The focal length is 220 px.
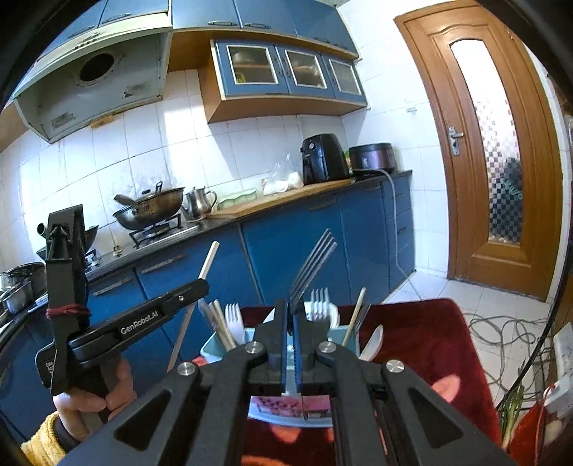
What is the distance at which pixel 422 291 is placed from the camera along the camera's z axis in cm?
128.8

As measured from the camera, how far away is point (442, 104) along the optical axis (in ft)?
2.87

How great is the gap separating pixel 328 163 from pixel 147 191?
920 mm

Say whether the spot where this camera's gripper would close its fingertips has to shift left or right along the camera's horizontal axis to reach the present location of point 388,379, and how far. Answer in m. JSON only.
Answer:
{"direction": "right", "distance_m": 0.034}

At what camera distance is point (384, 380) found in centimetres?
6.3

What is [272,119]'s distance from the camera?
1.26 meters

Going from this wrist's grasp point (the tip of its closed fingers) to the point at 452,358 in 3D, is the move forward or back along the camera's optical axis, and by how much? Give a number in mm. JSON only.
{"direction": "forward", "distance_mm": 127}

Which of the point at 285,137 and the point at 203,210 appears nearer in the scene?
the point at 203,210

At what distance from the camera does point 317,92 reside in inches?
41.23

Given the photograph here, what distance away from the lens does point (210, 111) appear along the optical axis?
0.96 meters

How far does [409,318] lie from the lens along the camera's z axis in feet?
1.29

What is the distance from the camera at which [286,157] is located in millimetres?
1160

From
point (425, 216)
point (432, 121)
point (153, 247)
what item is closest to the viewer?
point (153, 247)

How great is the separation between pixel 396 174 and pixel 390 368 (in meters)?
1.40

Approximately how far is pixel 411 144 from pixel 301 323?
157.0cm

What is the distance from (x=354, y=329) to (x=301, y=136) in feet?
4.79

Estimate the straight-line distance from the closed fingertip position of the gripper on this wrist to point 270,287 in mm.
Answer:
716

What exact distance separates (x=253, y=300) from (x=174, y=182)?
750 mm

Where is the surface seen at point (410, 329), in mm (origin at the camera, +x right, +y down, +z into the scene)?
(242, 159, 363)

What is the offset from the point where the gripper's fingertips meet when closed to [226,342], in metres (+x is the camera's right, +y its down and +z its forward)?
(-0.086, 0.094, 0.148)

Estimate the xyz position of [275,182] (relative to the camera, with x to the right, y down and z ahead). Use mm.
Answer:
(-59, -339, 1103)

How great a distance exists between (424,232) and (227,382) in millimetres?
1670

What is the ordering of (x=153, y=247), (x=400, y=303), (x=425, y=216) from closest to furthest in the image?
(x=400, y=303)
(x=153, y=247)
(x=425, y=216)

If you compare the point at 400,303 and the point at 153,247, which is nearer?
the point at 400,303

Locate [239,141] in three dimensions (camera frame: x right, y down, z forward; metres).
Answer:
(-0.283, -0.639, 1.178)

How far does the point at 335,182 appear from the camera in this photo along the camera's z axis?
0.96 metres

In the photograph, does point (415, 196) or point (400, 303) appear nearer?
point (400, 303)
